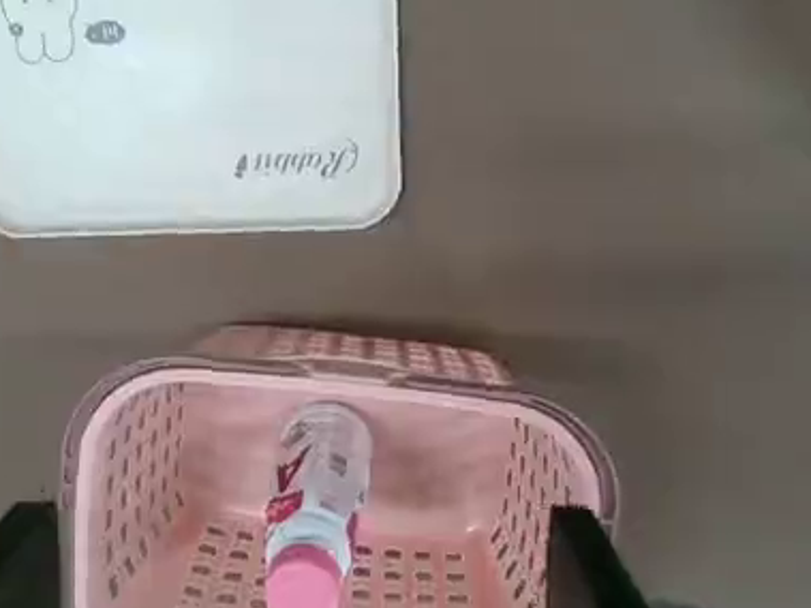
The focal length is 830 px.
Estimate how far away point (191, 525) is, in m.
0.61
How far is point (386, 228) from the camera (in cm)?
59.4
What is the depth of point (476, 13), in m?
0.57
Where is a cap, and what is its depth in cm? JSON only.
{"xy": [302, 583], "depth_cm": 41.9}
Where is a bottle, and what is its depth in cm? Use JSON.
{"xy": [317, 502], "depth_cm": 46.3}
